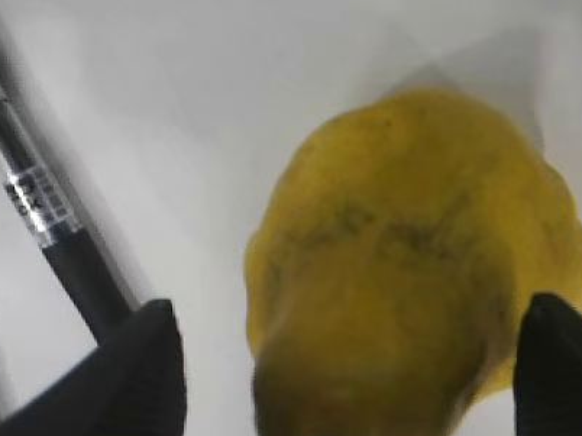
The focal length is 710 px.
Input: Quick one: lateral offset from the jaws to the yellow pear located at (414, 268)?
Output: right: 1.2 centimeters
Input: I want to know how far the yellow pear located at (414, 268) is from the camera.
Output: approximately 11.7 centimeters
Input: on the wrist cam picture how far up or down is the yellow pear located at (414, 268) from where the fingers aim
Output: up: 1.0 centimeters
